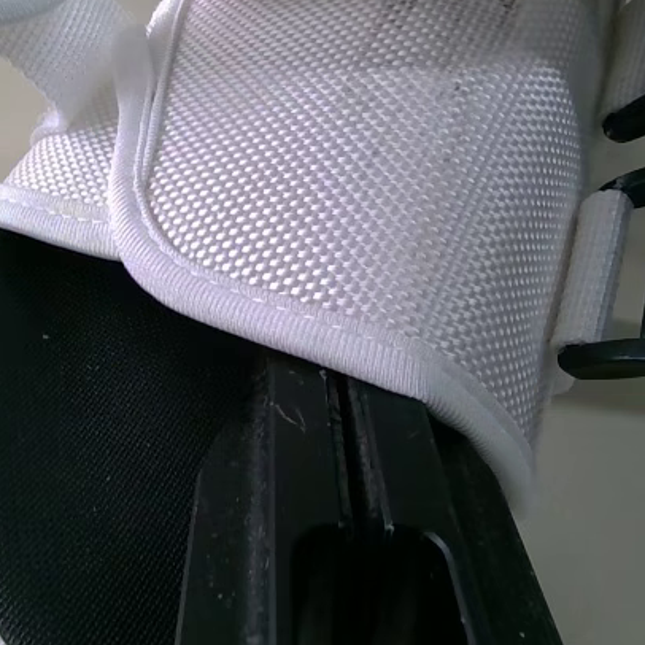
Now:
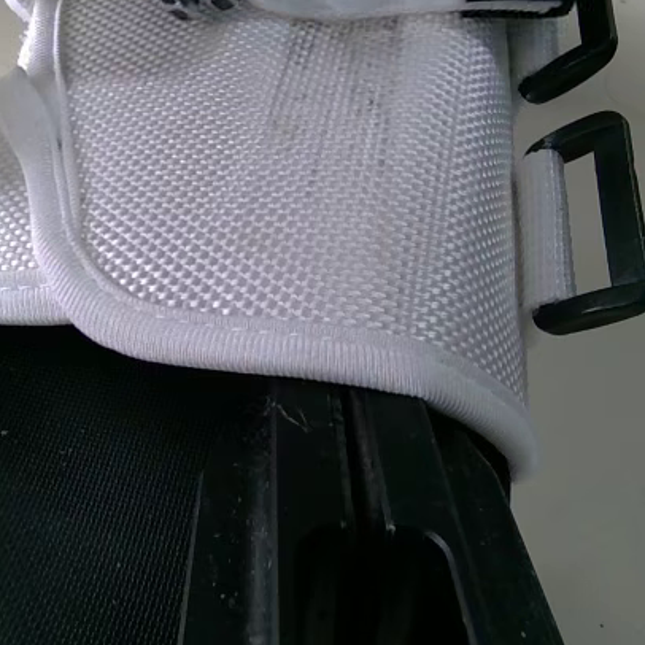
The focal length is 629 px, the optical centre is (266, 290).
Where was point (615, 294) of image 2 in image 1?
moved
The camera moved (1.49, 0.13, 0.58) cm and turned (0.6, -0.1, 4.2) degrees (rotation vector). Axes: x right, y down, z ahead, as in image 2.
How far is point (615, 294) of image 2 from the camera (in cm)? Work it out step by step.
In image 1: it moved, so can't triangulate
Depth ≈ 10.1 cm
